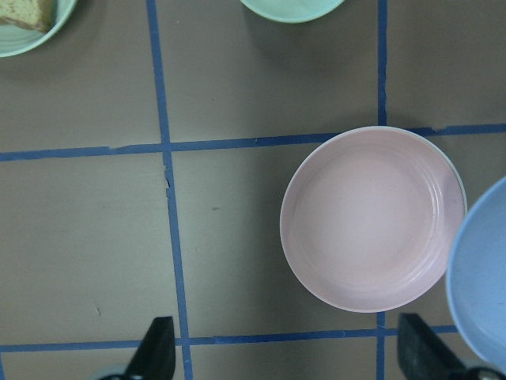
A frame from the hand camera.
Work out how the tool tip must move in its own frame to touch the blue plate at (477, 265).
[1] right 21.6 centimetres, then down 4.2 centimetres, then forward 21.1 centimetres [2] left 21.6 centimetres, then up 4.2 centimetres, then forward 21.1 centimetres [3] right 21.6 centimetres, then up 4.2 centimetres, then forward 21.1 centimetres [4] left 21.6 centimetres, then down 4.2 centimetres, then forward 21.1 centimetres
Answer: 1
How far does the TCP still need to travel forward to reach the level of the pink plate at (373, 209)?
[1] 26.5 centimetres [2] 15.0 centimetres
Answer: 1
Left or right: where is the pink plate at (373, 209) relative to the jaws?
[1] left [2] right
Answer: 2
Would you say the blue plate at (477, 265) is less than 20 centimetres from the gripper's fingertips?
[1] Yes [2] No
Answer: 2
